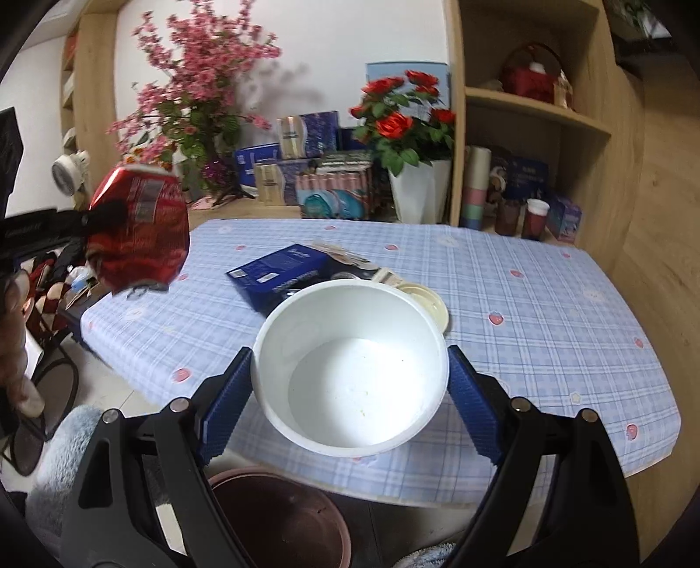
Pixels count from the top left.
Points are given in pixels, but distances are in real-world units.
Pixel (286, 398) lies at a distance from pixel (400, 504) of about 192 mm.
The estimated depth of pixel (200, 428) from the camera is 62 mm.
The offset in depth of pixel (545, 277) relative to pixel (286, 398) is 325 mm.
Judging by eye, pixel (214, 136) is 983 mm from the camera.
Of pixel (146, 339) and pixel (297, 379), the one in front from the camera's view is pixel (297, 379).
